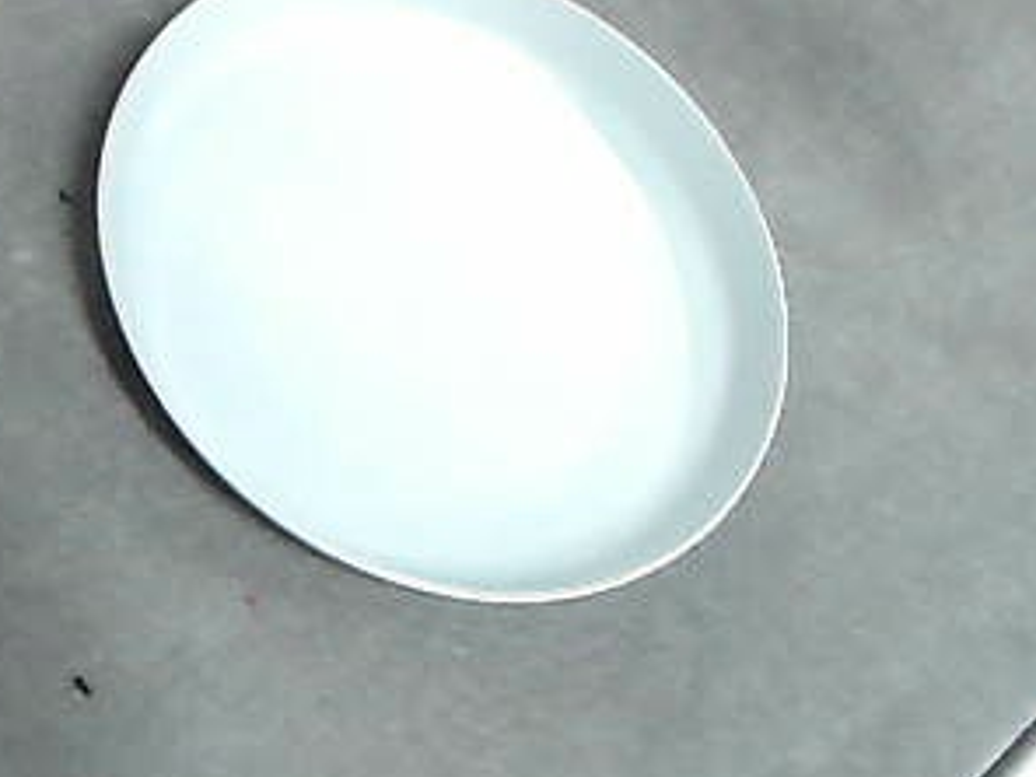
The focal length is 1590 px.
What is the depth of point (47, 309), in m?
0.378
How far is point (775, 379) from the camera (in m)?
0.428
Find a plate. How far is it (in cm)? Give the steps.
Location: (446, 288)
Opposite edges: (182, 13), (705, 535)
Size in pixels = √((705 − 182)² + (535 − 13)²) = 739 px
Real size ≈ 18.9 cm
Depth = focal length × real size / size in pixels = 1590 × 18.9 / 739 = 40.7 cm
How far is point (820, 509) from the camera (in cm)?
43.7
